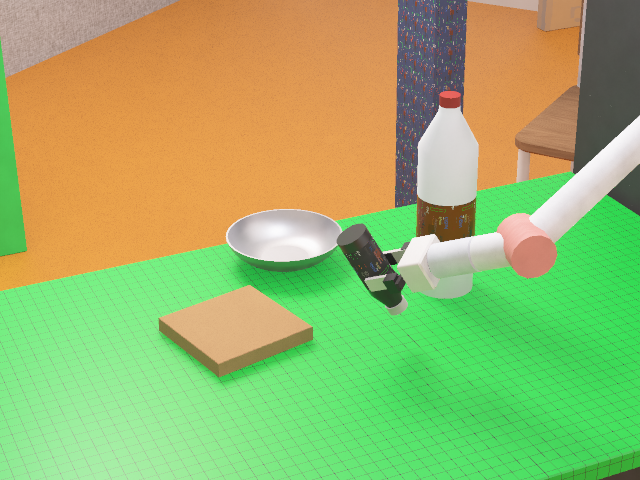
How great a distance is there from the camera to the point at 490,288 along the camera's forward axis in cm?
202.6

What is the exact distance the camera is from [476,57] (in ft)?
16.125

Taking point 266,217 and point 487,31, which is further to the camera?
point 487,31

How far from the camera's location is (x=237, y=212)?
375.5cm

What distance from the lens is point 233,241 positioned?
2116 mm

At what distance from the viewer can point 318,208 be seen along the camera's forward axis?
3772 mm

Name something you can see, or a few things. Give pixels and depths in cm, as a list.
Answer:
- box [235,330]: 187.9 cm

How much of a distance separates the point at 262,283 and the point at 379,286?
29.4 centimetres

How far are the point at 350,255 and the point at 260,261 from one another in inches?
10.34

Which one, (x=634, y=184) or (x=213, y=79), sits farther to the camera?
(x=213, y=79)

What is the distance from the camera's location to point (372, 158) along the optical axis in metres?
4.086

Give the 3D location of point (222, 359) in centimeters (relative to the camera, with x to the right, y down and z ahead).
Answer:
(-13.3, 16.3, 181.1)

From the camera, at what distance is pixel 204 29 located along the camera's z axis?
5253mm

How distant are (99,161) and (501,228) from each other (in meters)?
2.570

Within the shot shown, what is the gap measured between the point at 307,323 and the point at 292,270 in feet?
0.564

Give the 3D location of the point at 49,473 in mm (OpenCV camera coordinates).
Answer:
(-332, 286, 1624)

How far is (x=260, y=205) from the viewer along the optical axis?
12.449 feet

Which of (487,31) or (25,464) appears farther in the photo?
(487,31)
